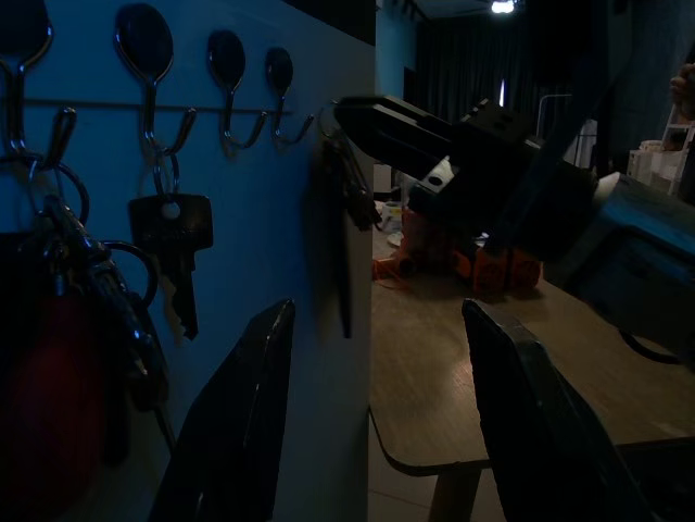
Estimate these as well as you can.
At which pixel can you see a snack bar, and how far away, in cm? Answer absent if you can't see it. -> absent
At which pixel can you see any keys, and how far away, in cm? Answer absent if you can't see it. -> (x=344, y=207), 26.6 centimetres
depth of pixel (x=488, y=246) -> 21.5 centimetres
